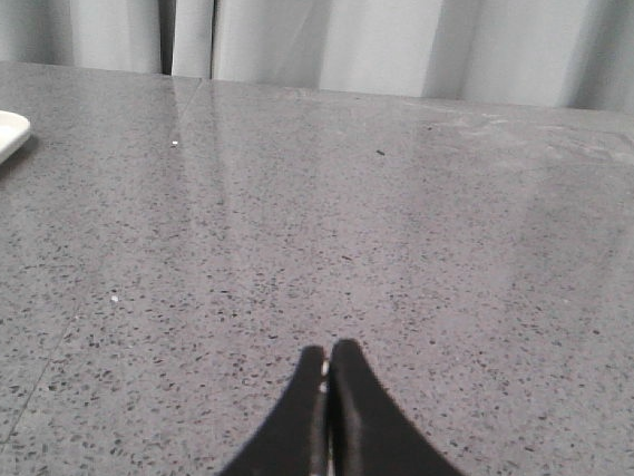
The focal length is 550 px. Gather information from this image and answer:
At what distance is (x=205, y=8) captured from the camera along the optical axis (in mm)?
560

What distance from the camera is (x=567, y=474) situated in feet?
0.619

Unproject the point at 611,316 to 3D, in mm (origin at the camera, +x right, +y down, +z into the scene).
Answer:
(147, 39, 274)

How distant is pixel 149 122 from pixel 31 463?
330 mm

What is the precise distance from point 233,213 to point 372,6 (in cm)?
37.3

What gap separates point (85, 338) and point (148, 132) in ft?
0.818

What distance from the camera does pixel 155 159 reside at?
39.0cm

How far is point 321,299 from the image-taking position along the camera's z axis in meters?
0.263

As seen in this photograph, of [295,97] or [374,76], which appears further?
[374,76]

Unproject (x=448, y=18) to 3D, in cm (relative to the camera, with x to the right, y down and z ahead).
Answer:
(14.1, -23.5, 58.6)

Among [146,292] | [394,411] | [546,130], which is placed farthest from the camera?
[546,130]

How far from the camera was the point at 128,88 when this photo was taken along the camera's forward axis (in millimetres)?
530

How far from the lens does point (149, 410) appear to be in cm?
19.6

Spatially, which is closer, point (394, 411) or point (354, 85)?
point (394, 411)

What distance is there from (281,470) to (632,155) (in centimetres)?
53.6

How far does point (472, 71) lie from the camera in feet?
2.123

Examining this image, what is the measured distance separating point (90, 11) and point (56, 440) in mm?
505

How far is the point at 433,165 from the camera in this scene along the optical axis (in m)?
0.437

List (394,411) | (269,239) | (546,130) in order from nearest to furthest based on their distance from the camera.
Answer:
(394,411)
(269,239)
(546,130)

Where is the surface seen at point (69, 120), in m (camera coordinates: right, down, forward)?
(-0.195, -0.092, 0.440)

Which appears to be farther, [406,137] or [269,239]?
[406,137]

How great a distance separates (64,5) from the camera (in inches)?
23.00

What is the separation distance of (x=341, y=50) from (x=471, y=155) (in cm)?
24.3
